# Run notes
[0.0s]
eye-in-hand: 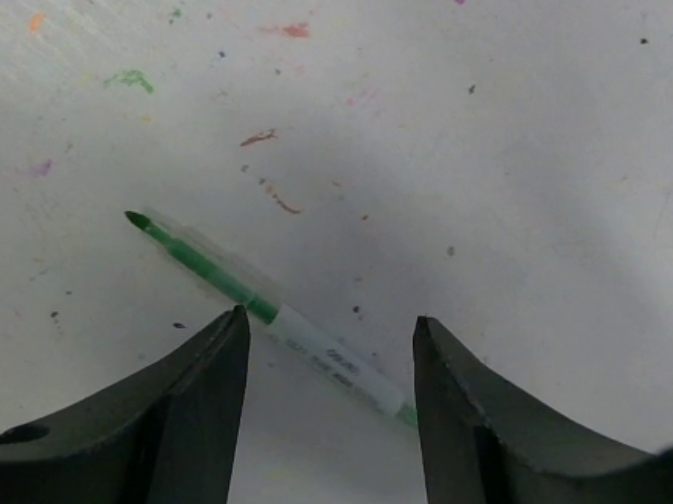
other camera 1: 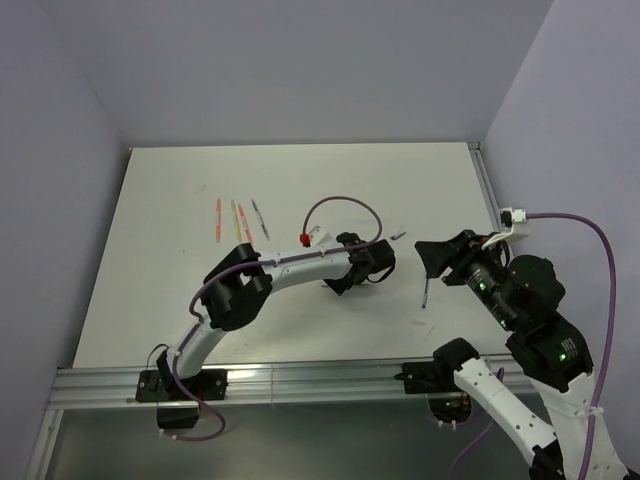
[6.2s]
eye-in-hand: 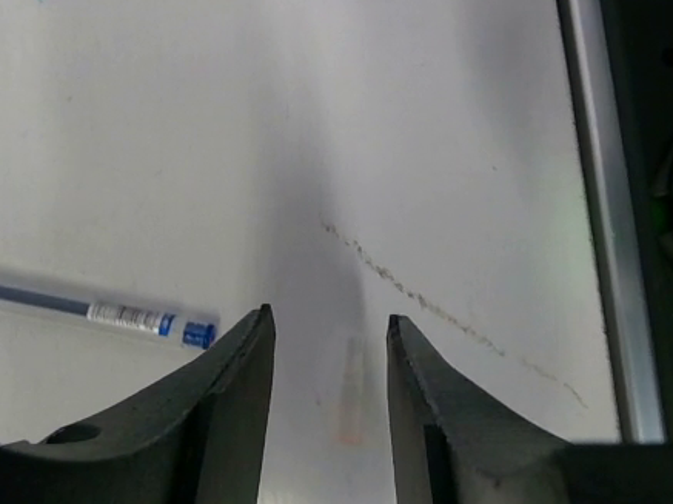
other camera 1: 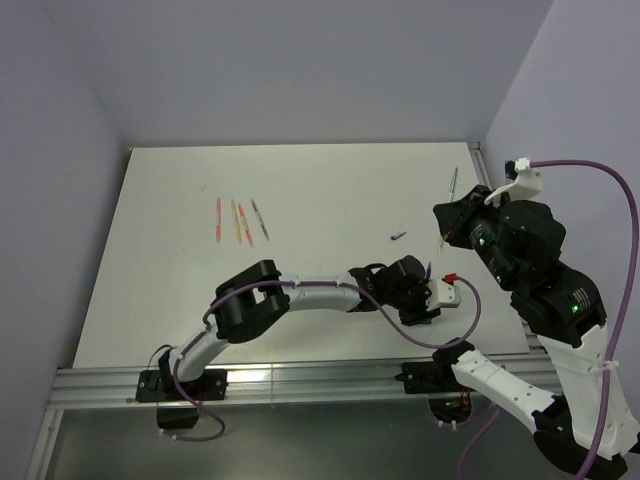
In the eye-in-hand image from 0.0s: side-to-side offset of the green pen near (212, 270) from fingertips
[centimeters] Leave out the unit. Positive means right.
-3.2
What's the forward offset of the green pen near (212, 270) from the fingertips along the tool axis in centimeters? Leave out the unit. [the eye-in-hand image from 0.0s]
1.7
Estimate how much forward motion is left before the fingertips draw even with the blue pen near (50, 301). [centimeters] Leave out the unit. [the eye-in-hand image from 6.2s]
2.3
